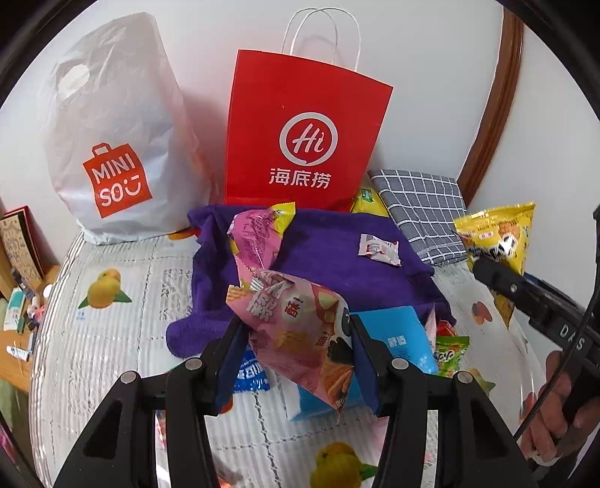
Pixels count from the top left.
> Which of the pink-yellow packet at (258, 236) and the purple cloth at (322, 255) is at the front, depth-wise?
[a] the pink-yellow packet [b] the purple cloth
[a]
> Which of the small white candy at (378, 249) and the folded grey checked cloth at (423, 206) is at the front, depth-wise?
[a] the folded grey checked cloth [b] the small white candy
[b]
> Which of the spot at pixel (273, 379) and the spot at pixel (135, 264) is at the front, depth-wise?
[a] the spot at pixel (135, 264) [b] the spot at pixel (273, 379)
[b]
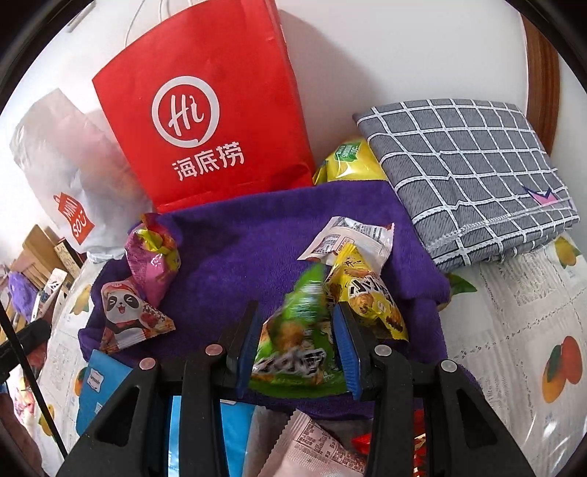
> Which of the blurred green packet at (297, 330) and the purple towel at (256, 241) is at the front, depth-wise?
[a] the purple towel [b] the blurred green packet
[b]
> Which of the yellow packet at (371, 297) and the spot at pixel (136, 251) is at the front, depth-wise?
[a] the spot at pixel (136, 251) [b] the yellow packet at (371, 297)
[b]
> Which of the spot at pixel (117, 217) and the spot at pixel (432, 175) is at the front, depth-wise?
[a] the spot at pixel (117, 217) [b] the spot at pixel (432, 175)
[b]
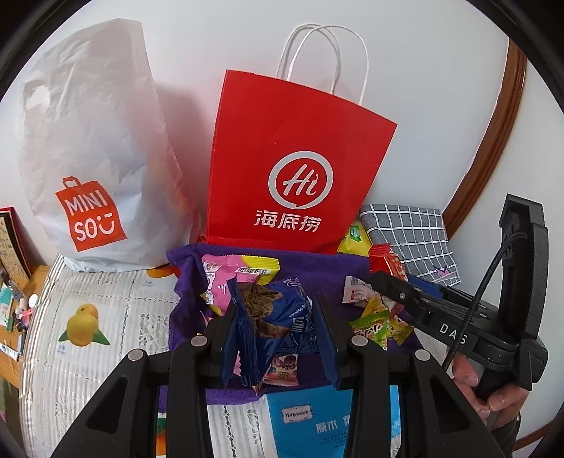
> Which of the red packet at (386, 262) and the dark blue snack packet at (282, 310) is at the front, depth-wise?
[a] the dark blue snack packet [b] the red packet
[a]
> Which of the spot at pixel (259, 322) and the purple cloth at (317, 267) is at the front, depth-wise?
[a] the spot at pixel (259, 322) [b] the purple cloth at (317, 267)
[a]
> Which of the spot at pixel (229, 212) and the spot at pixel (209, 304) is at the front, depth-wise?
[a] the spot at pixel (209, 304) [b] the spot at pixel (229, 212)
[a]
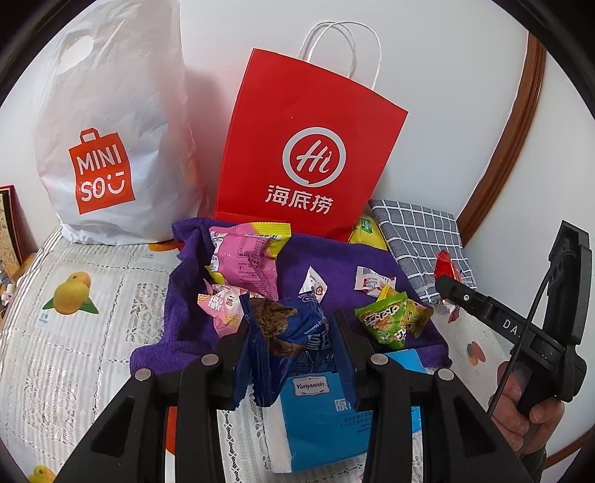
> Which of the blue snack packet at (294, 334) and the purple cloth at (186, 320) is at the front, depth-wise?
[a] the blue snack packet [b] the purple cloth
[a]
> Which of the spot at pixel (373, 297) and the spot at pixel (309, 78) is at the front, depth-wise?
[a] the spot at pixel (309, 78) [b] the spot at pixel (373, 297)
[a]
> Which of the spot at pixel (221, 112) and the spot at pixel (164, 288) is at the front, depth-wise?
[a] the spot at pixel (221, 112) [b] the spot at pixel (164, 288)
[b]
